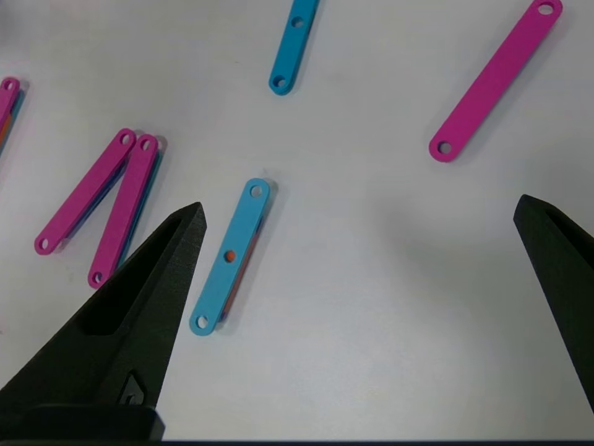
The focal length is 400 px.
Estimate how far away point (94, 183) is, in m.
0.33
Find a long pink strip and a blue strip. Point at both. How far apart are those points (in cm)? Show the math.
Long pink strip: at (107, 165), depth ≈ 32.9 cm
Blue strip: at (286, 59), depth ≈ 30.7 cm
Gap across the image ≈ 16.8 cm
Depth gap = 32.9 - 30.7 = 2.2 cm
Total distance = √(gap across the image² + depth gap²) = √(16.8² + 2.2²) = 16.9 cm
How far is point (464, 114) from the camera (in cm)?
26.1
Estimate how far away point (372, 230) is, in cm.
27.7
